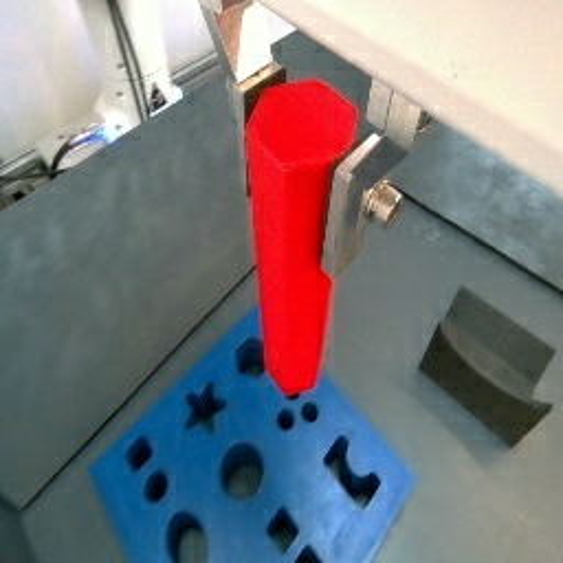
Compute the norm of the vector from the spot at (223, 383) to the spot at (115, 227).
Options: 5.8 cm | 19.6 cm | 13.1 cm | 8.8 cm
19.6 cm
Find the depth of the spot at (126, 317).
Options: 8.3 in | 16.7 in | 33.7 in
16.7 in
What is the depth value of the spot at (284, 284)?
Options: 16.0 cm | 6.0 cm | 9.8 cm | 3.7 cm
16.0 cm
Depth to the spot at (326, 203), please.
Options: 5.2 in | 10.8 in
5.2 in
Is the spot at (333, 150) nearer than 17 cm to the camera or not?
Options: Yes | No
Yes
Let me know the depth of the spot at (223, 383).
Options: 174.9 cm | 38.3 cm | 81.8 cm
38.3 cm
